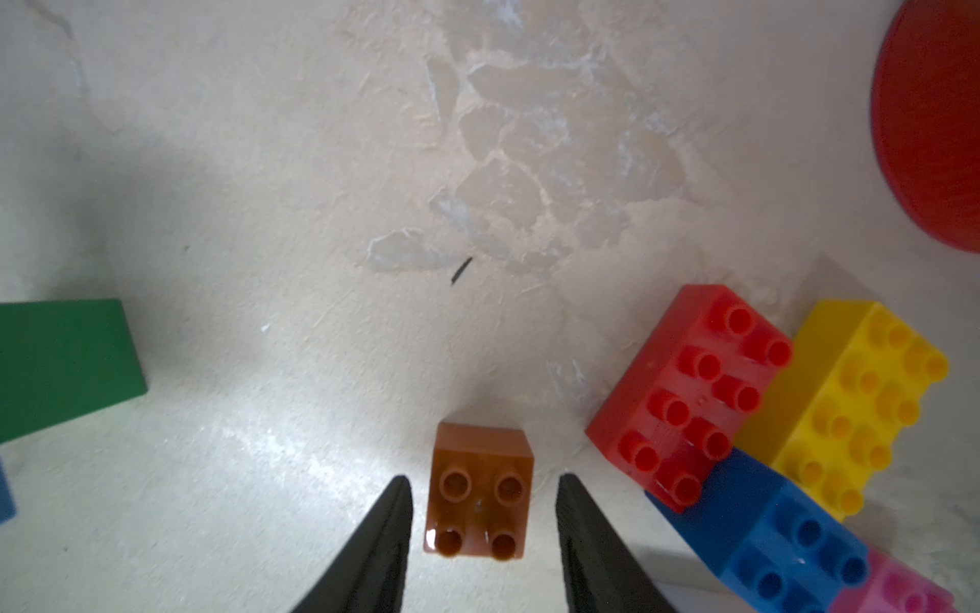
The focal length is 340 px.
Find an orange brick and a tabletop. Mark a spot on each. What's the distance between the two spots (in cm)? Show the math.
Orange brick: pixel (478, 492), depth ≈ 10.3 cm
Tabletop: pixel (266, 213), depth ≈ 11.7 cm
Difference across the image ≈ 10.9 cm
Depth difference = 11.7 - 10.3 = 1.4 cm
Total distance = √(difference across the image² + depth difference²) = √(10.9² + 1.4²) = 11.0 cm
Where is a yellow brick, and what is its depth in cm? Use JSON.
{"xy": [859, 403], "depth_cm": 11.3}
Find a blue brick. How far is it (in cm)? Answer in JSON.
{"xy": [768, 525], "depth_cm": 9.3}
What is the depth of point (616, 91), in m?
0.123
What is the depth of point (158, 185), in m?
0.115
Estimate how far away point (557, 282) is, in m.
0.125
